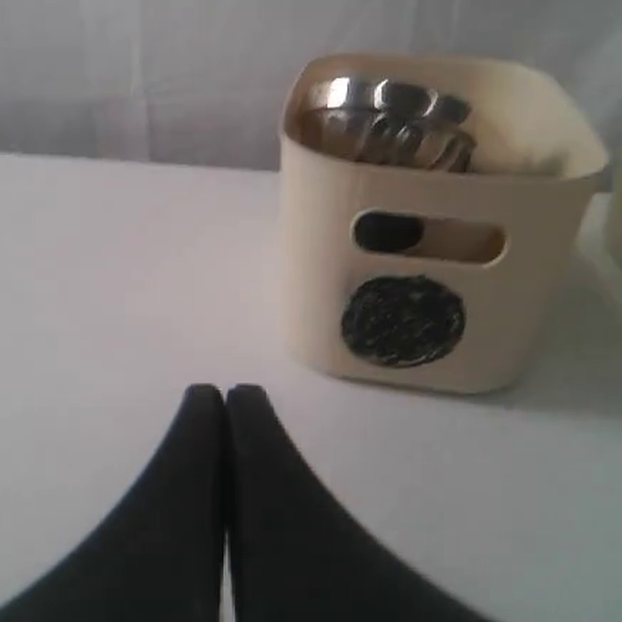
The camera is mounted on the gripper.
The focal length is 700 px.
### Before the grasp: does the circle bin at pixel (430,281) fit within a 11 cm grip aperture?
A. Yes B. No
B

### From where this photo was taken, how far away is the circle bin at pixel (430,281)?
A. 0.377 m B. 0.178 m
A

